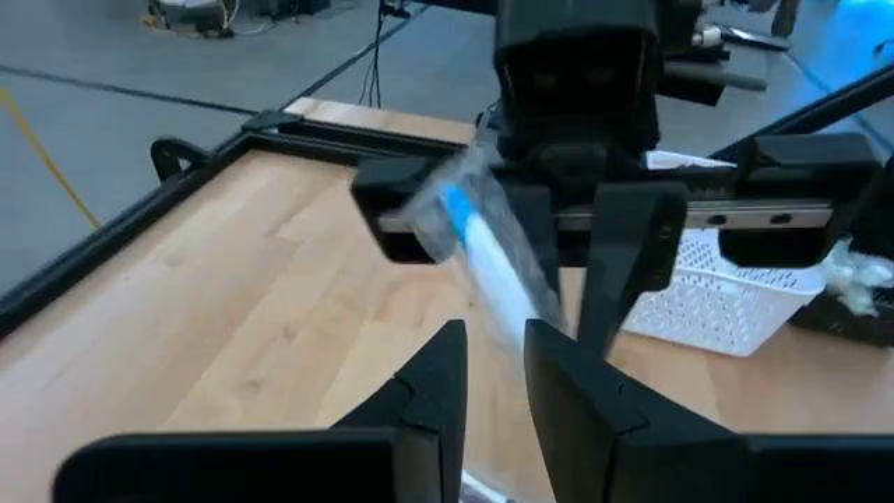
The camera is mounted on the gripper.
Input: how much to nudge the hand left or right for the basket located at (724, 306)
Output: right 19.2 cm
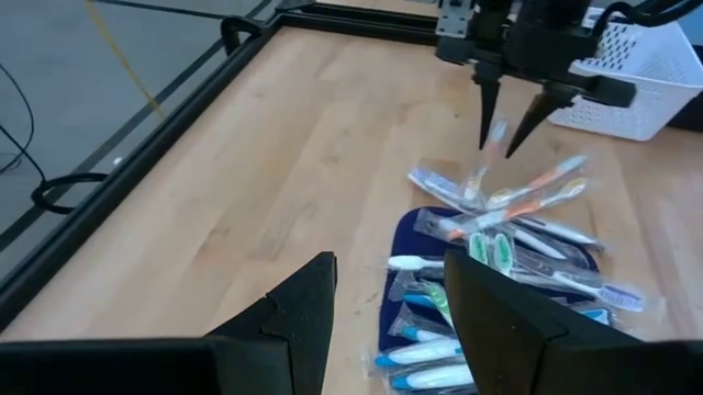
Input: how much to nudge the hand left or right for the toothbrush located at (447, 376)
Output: right 5.8 cm
